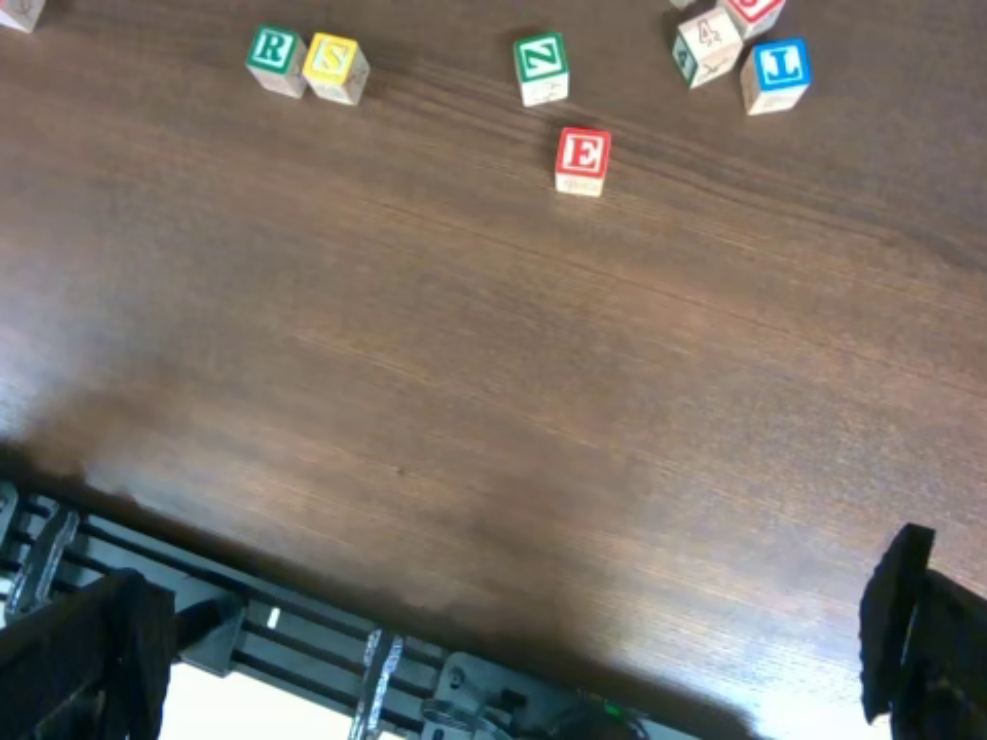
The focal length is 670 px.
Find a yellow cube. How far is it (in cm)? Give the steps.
Pixel: (336, 66)
Opposite edges: (304, 59), (366, 77)
Size in the image = sqrt((366 - 304)**2 + (77 - 59)**2) = 65 px
Real size ~ 4.1 cm
Distance from the camera = focal length * real size / size in the image = 670 * 4.1 / 65 = 42.3 cm
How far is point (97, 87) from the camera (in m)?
0.49
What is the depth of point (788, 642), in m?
0.40
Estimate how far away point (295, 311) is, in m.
0.45
